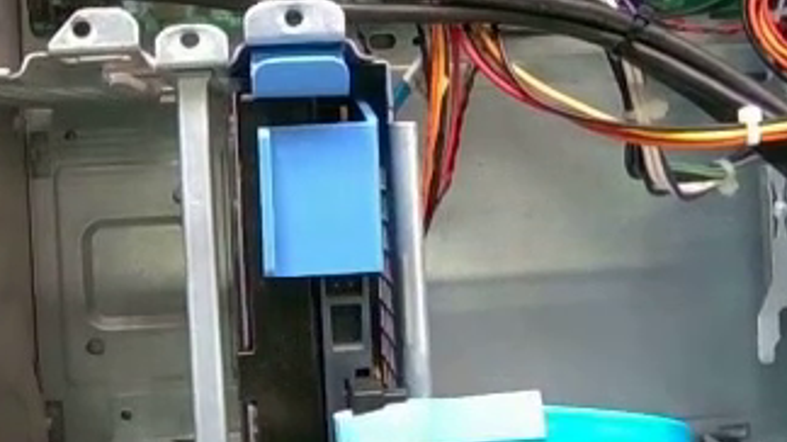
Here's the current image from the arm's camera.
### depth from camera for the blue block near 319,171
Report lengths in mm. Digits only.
166

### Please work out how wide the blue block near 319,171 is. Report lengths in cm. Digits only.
2.1

